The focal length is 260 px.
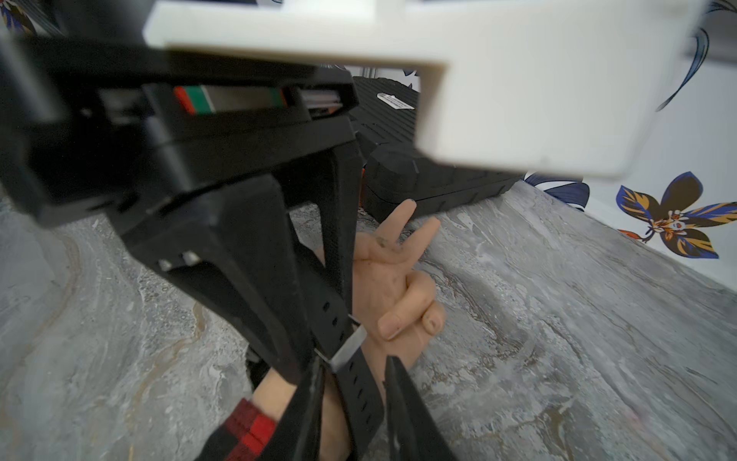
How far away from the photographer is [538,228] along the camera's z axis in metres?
0.386

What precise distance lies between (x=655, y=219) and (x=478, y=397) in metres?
0.475

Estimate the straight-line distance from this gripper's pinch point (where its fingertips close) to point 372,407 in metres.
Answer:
0.029

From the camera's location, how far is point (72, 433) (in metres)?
0.132

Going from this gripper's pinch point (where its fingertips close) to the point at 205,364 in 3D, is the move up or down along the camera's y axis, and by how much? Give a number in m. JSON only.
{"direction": "down", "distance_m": 0.033}

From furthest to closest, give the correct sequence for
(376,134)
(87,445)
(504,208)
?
(504,208) → (376,134) → (87,445)

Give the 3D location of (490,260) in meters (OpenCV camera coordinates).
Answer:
(0.159, 0.039, 0.306)

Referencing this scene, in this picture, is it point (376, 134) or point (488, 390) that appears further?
point (376, 134)

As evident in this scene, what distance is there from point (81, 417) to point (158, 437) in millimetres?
43

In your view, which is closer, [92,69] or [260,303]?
[92,69]

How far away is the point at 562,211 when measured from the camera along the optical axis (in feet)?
1.458

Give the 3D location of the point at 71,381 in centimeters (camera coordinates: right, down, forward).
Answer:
(-16.4, 8.4, 14.8)

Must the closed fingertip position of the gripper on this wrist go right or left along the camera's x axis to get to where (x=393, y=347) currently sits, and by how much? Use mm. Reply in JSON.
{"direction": "right", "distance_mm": 19}

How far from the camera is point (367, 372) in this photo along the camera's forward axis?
0.110 metres

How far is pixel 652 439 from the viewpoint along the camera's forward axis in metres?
0.187

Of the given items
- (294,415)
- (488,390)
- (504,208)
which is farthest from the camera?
(504,208)

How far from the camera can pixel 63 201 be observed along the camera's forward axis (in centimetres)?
5.5

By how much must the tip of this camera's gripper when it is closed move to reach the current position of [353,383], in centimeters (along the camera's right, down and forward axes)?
(-0.2, 0.9, 0.9)

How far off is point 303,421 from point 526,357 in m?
0.225

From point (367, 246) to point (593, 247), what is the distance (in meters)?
0.391

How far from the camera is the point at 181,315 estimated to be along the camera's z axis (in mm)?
187

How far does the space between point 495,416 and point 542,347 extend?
88mm

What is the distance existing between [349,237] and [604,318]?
322 mm

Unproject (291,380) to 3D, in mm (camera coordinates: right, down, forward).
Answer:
(-26, 57, 102)

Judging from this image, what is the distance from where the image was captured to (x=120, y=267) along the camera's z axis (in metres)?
0.206

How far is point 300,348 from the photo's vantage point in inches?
3.59

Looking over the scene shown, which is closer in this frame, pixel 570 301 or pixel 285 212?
pixel 285 212
